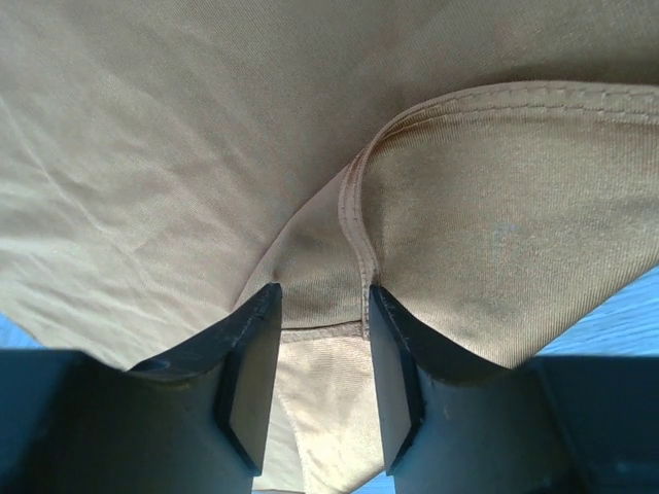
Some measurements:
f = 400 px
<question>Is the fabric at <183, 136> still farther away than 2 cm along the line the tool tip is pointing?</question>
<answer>yes</answer>
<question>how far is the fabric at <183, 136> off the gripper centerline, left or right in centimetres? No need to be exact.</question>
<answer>left: 5</answer>
